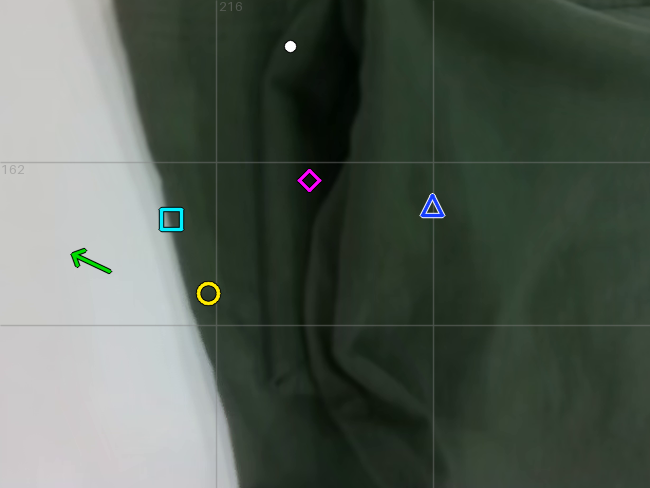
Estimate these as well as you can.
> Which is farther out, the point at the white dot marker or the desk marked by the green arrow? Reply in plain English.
The point at the white dot marker is deeper.
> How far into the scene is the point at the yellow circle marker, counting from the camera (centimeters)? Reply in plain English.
Approximately 22 centimeters.
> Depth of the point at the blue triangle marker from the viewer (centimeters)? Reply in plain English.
Its depth is about 25 centimeters.
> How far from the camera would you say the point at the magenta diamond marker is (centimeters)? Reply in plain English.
24 centimeters.
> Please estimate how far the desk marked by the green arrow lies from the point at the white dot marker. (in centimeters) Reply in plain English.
Roughly 11 centimeters in a straight line.
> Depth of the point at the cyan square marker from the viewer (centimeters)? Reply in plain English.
I'd estimate 22 centimeters.
